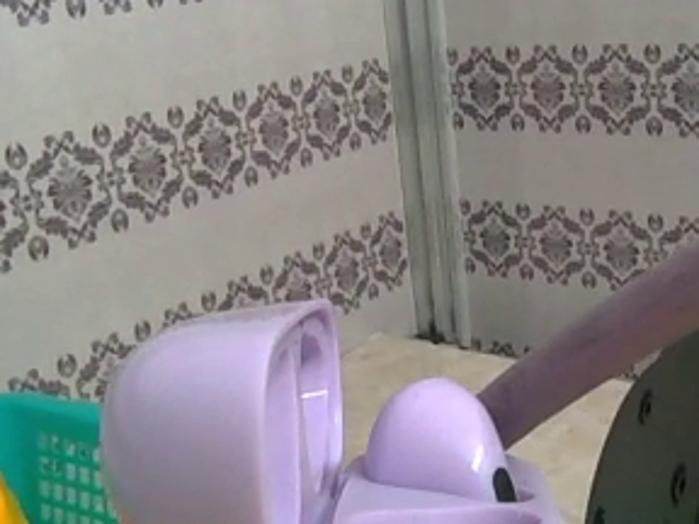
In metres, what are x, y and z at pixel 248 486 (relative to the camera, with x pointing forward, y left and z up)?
(0.064, 0.007, -0.015)

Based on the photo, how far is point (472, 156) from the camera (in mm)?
834

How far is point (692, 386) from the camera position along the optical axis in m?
0.158

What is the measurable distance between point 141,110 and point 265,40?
124 millimetres

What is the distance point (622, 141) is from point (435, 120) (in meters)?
0.168

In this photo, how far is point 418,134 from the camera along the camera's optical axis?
32.86 inches

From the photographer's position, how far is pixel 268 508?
64mm

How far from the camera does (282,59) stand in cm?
72.8

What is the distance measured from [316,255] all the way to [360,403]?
0.129 m

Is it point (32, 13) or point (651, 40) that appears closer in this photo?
point (32, 13)

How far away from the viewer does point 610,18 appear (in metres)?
0.714

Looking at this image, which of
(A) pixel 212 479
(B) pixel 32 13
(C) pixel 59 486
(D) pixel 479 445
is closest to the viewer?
(A) pixel 212 479

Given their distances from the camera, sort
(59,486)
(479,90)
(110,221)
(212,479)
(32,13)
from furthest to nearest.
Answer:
(479,90), (110,221), (32,13), (59,486), (212,479)

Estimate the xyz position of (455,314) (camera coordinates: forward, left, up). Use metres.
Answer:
(0.883, -0.099, -0.048)

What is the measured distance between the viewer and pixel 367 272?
83.3cm

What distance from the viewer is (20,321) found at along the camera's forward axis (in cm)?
58.4

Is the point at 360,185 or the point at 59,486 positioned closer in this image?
the point at 59,486

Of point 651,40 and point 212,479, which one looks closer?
point 212,479

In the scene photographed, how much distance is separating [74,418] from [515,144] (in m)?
0.443

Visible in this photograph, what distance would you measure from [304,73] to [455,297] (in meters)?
0.257

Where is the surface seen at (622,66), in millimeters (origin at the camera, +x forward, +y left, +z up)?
(719, -210, 150)

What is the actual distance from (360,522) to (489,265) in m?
0.794

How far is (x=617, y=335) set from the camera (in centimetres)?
10.2
